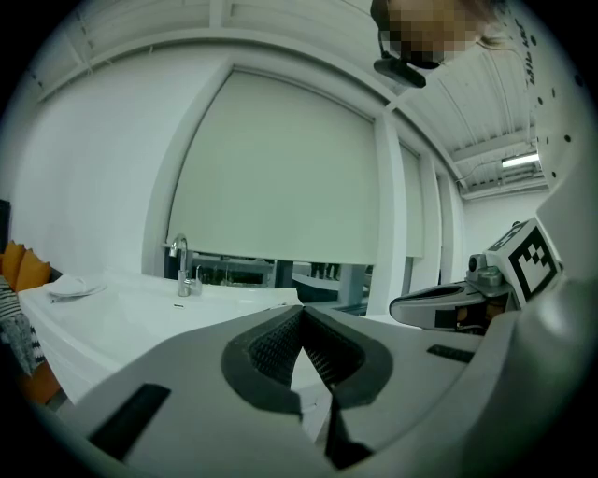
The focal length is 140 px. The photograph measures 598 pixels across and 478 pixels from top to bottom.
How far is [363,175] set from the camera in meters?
1.121

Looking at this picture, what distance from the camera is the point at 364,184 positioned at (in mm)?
1118

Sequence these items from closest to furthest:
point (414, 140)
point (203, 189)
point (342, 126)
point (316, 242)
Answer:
point (203, 189) → point (316, 242) → point (342, 126) → point (414, 140)

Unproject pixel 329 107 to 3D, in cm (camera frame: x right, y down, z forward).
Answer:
(26.7, -121.3, 102.8)

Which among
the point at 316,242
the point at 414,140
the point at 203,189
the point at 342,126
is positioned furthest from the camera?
the point at 414,140

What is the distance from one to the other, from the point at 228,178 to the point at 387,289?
141.3cm

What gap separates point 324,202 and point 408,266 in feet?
5.412

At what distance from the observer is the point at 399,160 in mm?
1133

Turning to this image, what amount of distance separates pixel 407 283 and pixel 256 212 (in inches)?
83.58

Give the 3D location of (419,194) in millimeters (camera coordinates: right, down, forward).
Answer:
(1597, -577, 1534)

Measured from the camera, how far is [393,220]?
1053mm

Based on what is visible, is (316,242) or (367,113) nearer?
(316,242)

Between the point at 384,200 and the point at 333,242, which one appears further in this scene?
the point at 384,200

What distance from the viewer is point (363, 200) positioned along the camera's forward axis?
1.101m

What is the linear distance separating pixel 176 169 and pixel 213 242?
0.496m

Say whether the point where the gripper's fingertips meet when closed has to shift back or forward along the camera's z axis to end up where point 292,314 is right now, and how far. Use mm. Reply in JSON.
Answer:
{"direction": "back", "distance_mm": 20}

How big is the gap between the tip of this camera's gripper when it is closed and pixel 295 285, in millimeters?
1525

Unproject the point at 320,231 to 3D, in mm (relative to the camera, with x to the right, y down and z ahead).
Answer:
(137, -42, 951)

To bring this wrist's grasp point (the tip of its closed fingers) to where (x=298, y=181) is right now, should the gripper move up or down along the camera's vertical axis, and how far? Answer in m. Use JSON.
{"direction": "up", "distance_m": 0.425}

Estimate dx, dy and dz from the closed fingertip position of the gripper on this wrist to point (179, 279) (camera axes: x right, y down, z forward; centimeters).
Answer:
(-49.1, 11.7, 34.0)

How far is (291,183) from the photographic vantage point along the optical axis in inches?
34.82

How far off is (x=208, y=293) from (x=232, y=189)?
0.572 metres

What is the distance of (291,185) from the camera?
2.896 feet

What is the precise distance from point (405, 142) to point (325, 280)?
85.13 inches

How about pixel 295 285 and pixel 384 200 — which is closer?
pixel 384 200

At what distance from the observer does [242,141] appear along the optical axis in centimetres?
77.2

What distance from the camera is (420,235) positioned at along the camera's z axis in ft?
4.946
